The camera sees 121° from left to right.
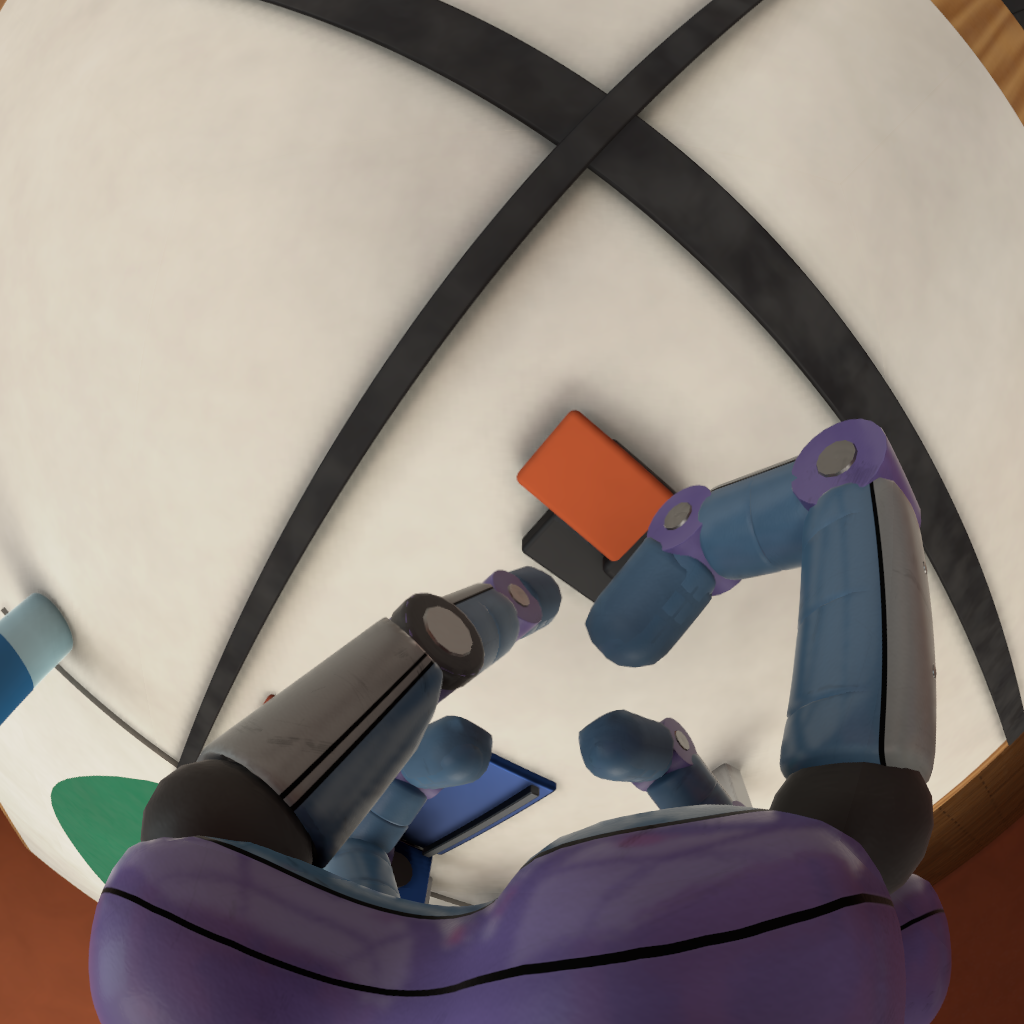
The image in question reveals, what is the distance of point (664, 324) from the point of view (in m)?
0.229

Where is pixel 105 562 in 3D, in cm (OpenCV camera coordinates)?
(-34.3, 4.3, 30.8)

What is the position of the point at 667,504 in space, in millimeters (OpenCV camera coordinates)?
(39, -2, 117)

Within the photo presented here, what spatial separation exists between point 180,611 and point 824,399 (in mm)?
472

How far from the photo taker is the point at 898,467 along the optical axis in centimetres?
6.7

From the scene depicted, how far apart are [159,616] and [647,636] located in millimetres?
398

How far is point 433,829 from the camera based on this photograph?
1.327 ft

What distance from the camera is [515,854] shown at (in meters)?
0.434

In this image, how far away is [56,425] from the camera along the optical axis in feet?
0.854

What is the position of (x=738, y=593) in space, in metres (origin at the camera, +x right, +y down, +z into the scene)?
(0.148, 0.053, 0.291)

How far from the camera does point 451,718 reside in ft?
0.449

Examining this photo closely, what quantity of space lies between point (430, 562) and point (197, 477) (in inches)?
6.59

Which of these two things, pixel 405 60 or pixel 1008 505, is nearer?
pixel 405 60

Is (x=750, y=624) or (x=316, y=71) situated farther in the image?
(x=750, y=624)

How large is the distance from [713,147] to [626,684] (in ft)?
1.119

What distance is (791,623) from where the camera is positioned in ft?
0.984

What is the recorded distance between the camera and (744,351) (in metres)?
0.231

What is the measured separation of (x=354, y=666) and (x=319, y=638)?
0.275 m

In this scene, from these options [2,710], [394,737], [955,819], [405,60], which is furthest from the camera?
[955,819]

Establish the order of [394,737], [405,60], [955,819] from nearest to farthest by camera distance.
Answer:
1. [394,737]
2. [405,60]
3. [955,819]

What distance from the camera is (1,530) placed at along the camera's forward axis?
0.306 m

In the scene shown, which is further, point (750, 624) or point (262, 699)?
point (262, 699)

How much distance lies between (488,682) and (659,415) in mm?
211
